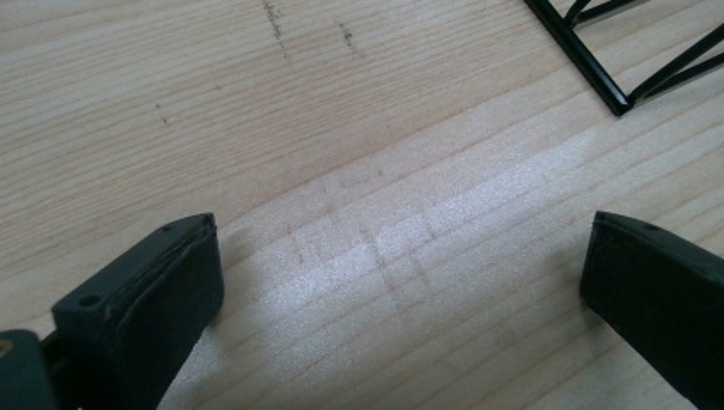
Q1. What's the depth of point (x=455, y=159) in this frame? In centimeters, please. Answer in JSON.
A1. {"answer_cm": 11.0}

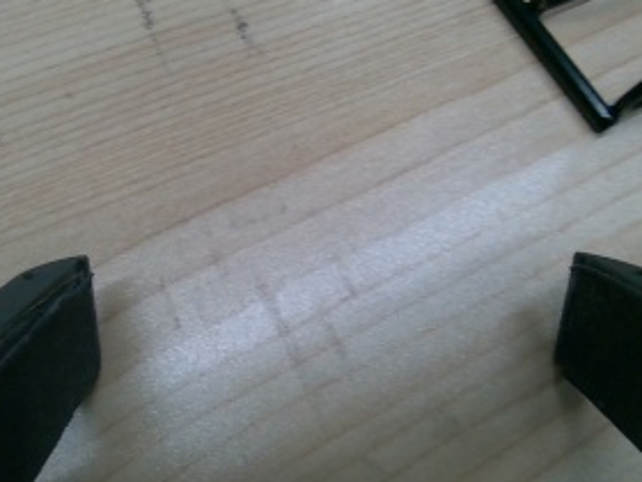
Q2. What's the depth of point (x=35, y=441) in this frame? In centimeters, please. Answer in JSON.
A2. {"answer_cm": 6.6}

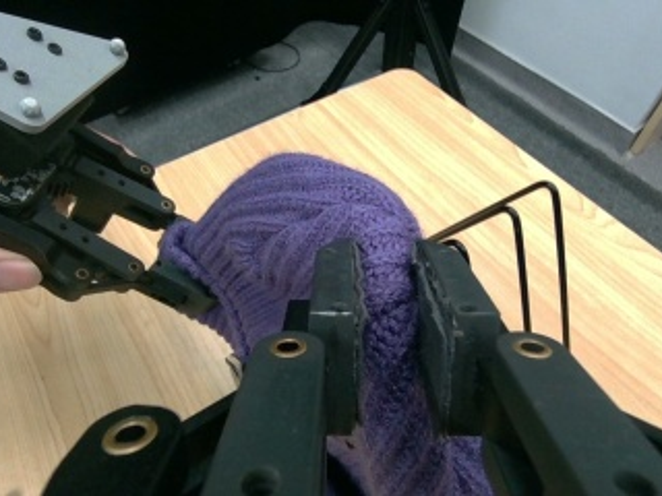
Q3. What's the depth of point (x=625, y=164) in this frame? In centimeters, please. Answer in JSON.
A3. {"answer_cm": 127.9}

